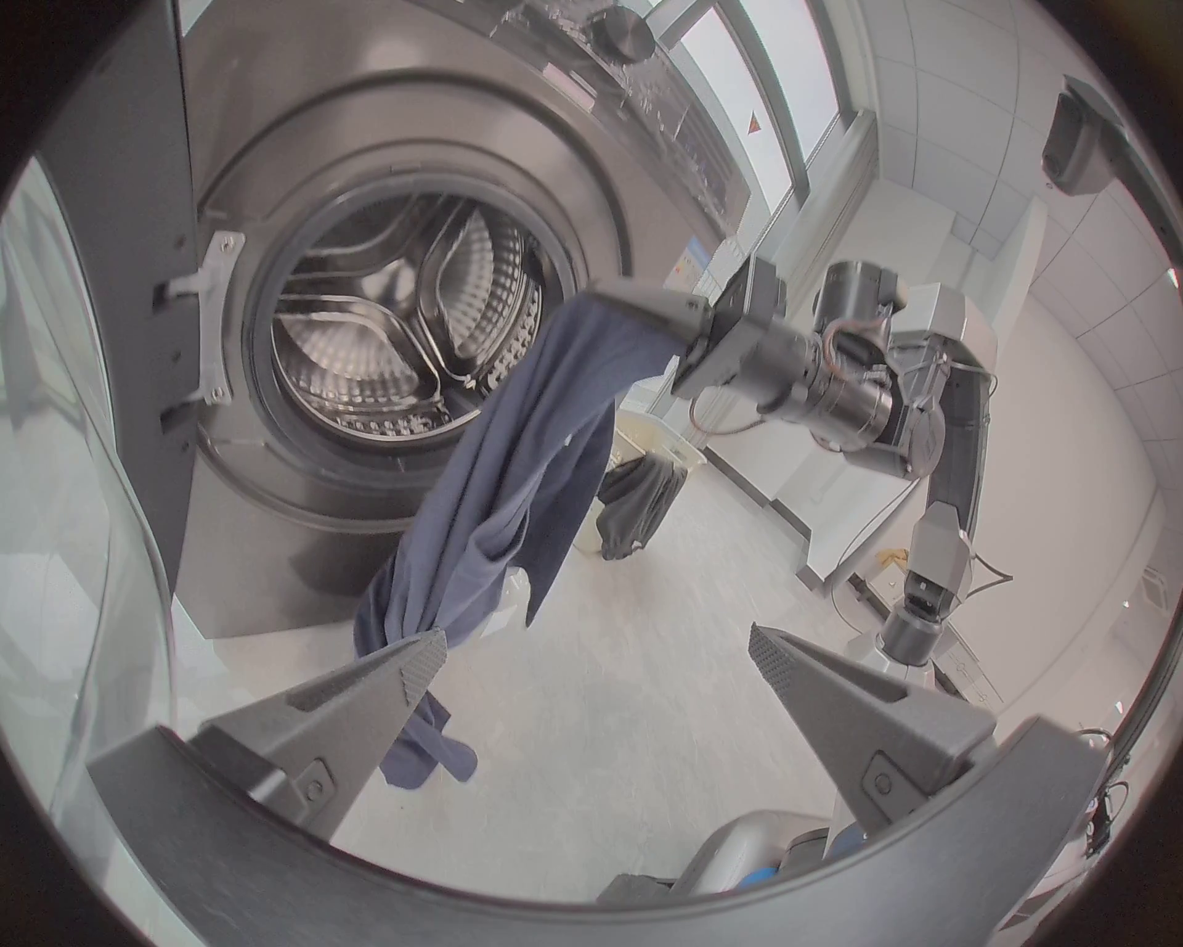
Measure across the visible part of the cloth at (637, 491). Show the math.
Actual size ~ 26.9 cm
Endpoints: (602, 554), (658, 455)
Size in pixels = sqrt((658 - 602)**2 + (554 - 455)**2) = 114 px
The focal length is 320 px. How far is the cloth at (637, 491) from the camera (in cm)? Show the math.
Distance = focal length * actual size / size in pixels = 320 * 26.9 / 114 = 75.5 cm
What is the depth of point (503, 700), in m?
0.466
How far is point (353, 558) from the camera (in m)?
0.346
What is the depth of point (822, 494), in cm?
222.2
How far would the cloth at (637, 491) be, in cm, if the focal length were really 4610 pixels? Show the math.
Distance = focal length * actual size / size in pixels = 4610 * 26.9 / 114 = 1087.8 cm
